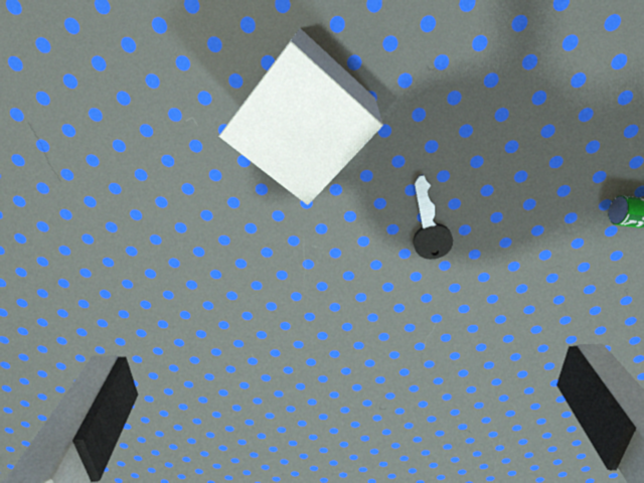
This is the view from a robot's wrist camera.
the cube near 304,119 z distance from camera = 162 millimetres
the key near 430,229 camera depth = 228 millimetres
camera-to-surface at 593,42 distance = 185 millimetres
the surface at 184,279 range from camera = 253 millimetres
